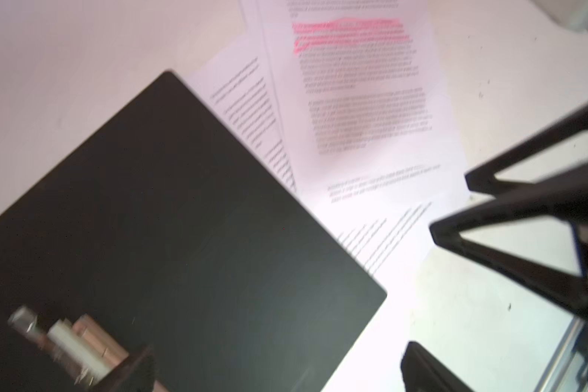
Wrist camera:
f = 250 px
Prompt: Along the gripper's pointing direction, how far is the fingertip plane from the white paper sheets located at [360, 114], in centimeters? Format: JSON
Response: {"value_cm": 23.4}

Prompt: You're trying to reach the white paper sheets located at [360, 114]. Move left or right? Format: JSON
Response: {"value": "right"}

